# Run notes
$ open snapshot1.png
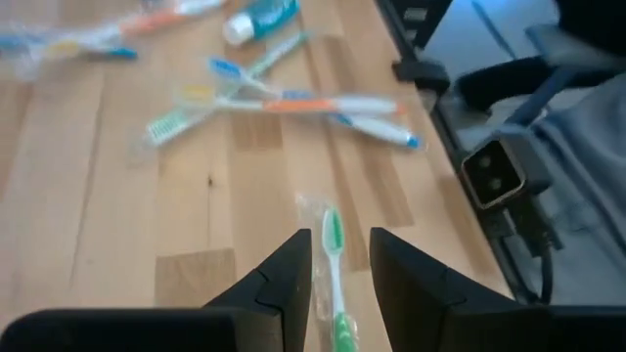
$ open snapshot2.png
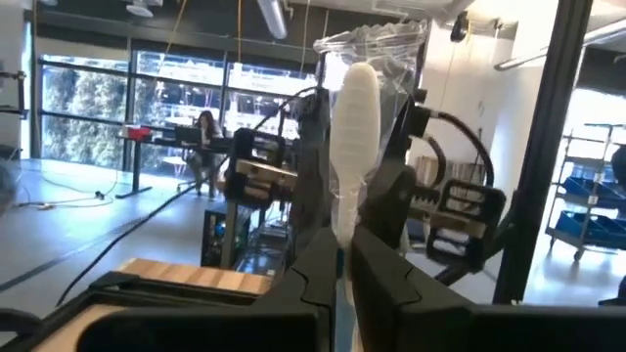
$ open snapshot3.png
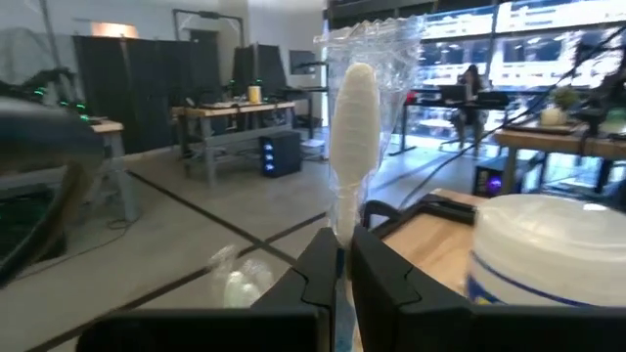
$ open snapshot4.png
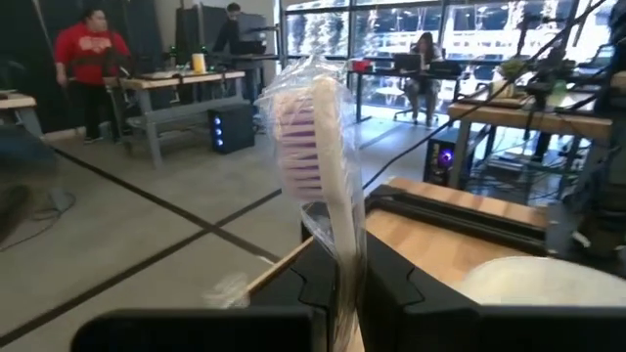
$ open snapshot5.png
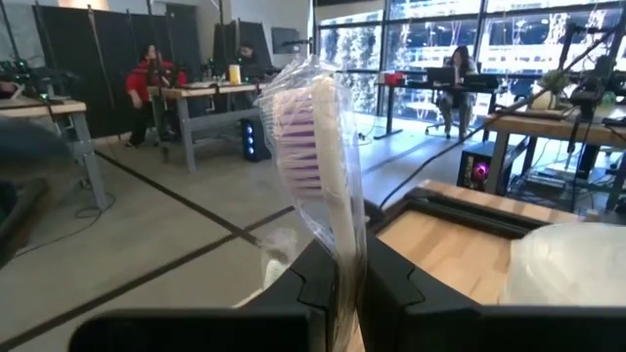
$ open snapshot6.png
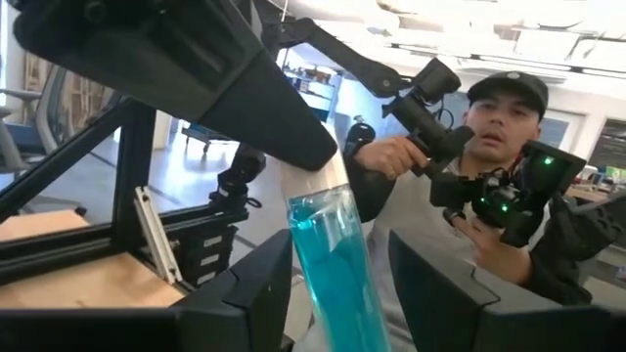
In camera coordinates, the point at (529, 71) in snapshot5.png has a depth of 372.5 centimetres.
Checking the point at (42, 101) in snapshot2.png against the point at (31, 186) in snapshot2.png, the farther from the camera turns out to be the point at (42, 101) in snapshot2.png.
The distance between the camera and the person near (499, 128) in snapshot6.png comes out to 64.0 centimetres.
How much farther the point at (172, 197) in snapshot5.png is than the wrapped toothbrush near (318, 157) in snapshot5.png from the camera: 287.8 centimetres.
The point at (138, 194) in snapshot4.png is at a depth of 281.9 centimetres.
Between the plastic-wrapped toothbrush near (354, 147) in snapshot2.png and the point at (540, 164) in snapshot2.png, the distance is 54.6 centimetres.
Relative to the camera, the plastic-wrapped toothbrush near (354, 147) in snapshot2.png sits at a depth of 9.6 centimetres.
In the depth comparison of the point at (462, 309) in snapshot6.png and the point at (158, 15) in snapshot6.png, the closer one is the point at (462, 309) in snapshot6.png.
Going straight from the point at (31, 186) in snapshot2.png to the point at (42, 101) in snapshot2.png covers 138.6 centimetres.
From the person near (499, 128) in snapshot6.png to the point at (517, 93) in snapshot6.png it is 7.4 centimetres.
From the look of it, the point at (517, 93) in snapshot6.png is 61.9 centimetres from the camera.
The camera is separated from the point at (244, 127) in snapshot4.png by 367.3 centimetres.
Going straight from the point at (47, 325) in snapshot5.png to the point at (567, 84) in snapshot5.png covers 322.6 centimetres.
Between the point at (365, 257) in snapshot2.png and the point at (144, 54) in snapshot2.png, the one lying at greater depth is the point at (144, 54) in snapshot2.png.
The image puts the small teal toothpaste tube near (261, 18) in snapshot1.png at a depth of 29.8 centimetres.
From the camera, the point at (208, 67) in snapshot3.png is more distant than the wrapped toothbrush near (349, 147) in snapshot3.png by 497.4 centimetres.
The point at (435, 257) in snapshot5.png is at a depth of 50.3 centimetres.
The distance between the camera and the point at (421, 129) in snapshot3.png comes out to 477.8 centimetres.
